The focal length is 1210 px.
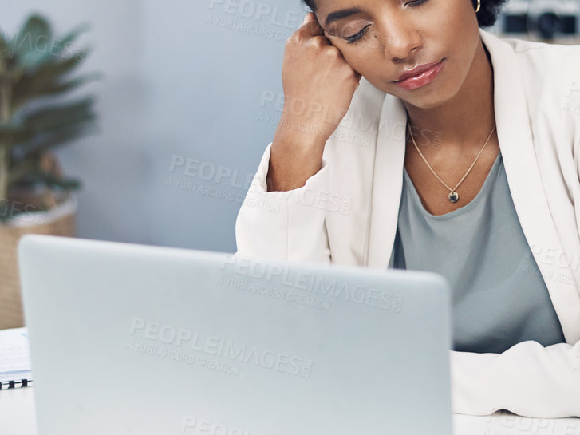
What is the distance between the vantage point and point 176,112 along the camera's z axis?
3.06 meters

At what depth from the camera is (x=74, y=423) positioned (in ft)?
3.26

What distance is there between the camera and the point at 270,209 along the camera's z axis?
153 cm

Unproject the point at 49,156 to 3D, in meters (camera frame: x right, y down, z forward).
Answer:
(-0.61, -0.16, 3.05)

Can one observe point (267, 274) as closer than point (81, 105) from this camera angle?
Yes

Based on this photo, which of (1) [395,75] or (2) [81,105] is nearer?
(1) [395,75]

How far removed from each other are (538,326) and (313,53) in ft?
1.54

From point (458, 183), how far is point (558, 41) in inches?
37.4

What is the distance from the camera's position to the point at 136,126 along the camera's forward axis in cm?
310

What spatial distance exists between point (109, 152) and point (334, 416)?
2.32 metres

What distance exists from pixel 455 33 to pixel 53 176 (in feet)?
5.25

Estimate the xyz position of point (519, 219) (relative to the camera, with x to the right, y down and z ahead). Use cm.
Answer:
(29, 0, 154)

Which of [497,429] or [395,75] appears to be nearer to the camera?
[497,429]

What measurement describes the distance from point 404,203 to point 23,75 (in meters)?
1.49

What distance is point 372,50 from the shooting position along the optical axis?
1.52m

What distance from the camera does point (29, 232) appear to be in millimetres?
2920

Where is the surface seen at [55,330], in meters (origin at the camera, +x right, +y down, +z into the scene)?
(-0.19, 0.09, 0.97)

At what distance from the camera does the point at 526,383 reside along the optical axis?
130cm

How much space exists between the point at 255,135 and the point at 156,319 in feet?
6.94

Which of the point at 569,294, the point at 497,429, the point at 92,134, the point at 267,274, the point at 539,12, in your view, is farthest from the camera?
the point at 92,134

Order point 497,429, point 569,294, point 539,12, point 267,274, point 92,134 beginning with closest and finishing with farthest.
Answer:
point 267,274 < point 497,429 < point 569,294 < point 539,12 < point 92,134

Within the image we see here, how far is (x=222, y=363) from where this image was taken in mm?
918

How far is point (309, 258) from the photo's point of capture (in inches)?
61.2
